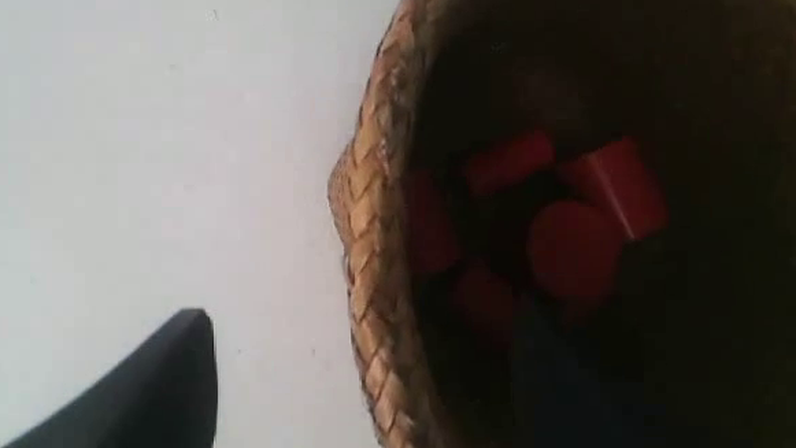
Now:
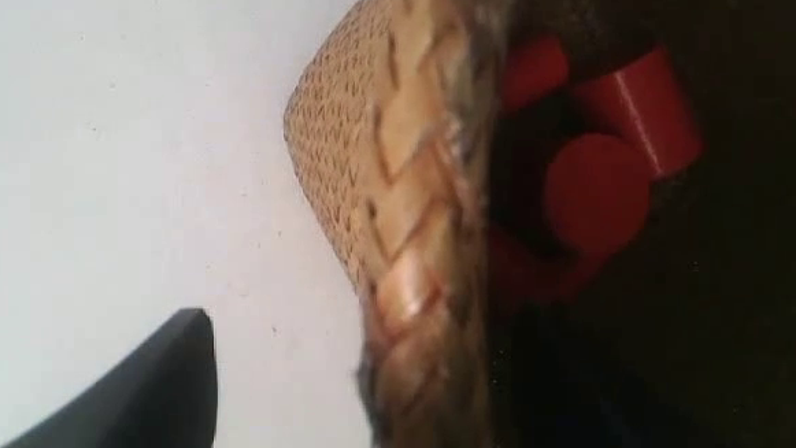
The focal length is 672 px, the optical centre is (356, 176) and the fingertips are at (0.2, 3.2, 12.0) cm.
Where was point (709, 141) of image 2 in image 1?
[672, 213]
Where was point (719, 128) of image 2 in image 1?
[682, 200]
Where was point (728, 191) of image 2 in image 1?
[691, 253]
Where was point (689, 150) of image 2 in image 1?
[656, 219]
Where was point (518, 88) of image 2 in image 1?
[514, 168]
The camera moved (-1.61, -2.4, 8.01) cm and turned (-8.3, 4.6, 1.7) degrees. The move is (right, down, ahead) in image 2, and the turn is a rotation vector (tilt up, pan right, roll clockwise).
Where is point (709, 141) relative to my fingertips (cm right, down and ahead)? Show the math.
Match in image 1: (672, 213)
Lens distortion: small
With the camera's turn undone = (672, 213) rotated by (8.3, -4.6, -1.7) degrees = (609, 107)
Disparity in x = 609 − 709 = -100 px
Pixels from centre = 609 − 356 = 253 px
Depth = (focal length × move right − pixels from centre × move ahead) ÷ disparity = (672 × (-1.61) − 253 × 8.01) ÷ (-100) = (-1081.92 − 2026.53) ÷ (-100) = -3108.45 ÷ (-100) = 31.1 cm
Right of the camera ≈ 16.1 cm
Down from the camera ≈ -1.6 cm
Offset = (right, down, depth) − fingertips = (16.1, -1.6, 31.1) − (0.2, 3.2, 12.0) = (15.9, -4.8, 19.1) cm
Is that point where the fingertips would close? no
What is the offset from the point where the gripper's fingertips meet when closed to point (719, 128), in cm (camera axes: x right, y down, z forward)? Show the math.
Match in image 1: (682, 200)
Lens distortion: small
With the camera's turn undone = (682, 200) rotated by (8.3, -4.6, -1.7) degrees = (619, 95)
Disparity in x = 619 − 719 = -100 px
Pixels from centre = 619 − 356 = 263 px
Depth = (focal length × move right − pixels from centre × move ahead) ÷ disparity = (672 × (-1.61) − 263 × 8.01) ÷ (-100) = (-1081.92 − 2106.63) ÷ (-100) = -3188.55 ÷ (-100) = 31.9 cm
Right of the camera ≈ 17.0 cm
Down from the camera ≈ -2.3 cm
Offset = (right, down, depth) − fingertips = (17.0, -2.3, 31.9) − (0.2, 3.2, 12.0) = (16.8, -5.5, 19.9) cm
Is that point where the fingertips would close? no
